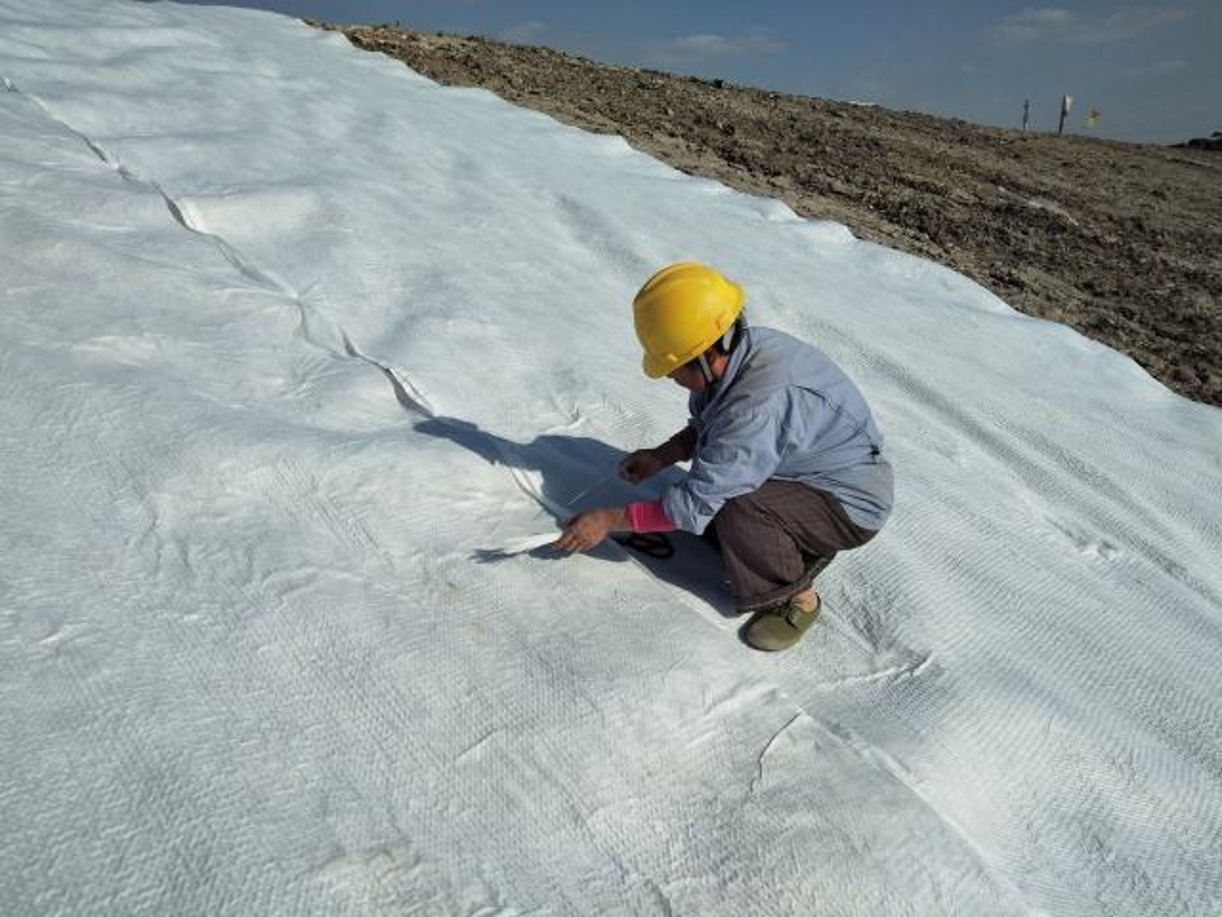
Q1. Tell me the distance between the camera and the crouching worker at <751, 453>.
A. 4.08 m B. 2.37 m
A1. B. 2.37 m

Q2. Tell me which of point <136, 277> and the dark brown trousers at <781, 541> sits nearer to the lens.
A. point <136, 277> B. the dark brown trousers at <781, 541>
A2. B. the dark brown trousers at <781, 541>

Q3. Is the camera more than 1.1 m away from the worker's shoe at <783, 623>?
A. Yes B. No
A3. A. Yes

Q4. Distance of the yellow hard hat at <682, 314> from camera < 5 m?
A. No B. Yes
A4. B. Yes

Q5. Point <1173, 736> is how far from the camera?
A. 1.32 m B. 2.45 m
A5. B. 2.45 m

